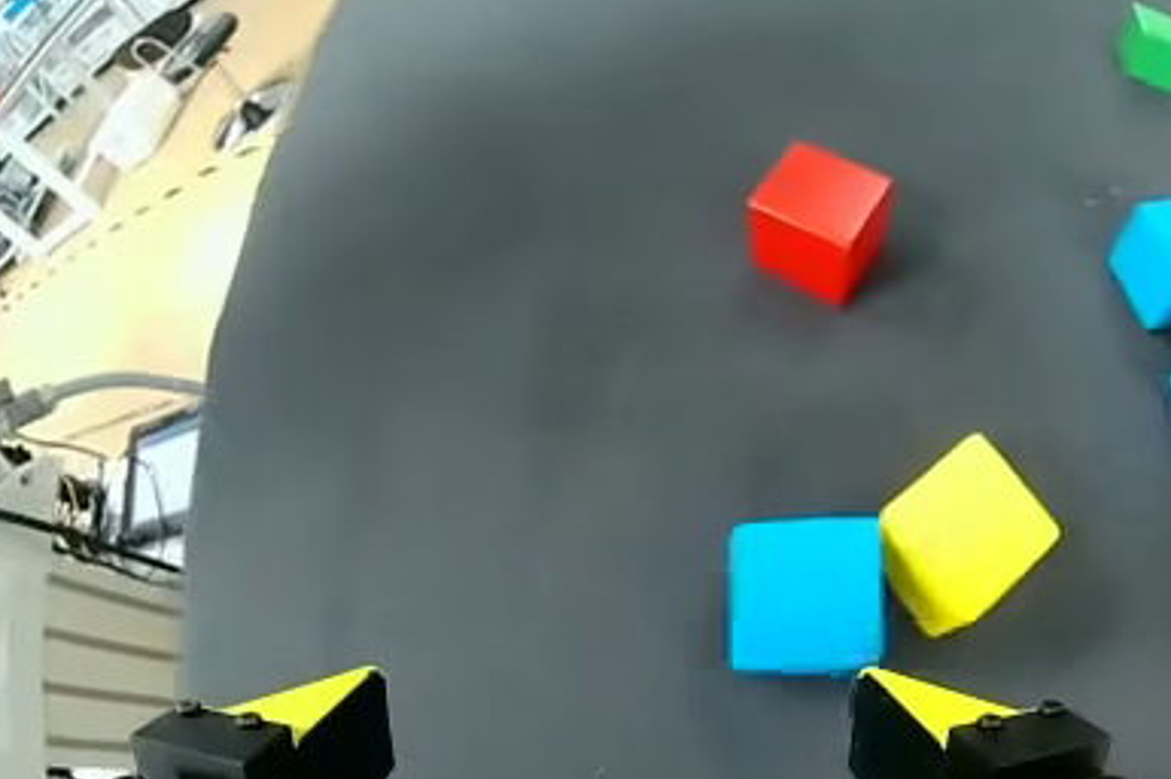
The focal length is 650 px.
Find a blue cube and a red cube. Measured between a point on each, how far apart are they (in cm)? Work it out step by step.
Blue cube: at (810, 613), depth: about 11.8 cm
Red cube: at (816, 217), depth: about 15.3 cm
Gap in the image plane: about 9.2 cm
Depth gap = 15.3 - 11.8 = 3.5 cm
Distance = sqrt(gap in the image plane^2 + depth gap^2) = sqrt(9.2^2 + 3.5^2) = 9.8 cm
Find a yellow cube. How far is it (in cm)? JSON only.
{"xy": [965, 534], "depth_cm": 11.7}
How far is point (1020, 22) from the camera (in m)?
0.210
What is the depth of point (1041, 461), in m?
0.148
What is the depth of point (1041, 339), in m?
0.159
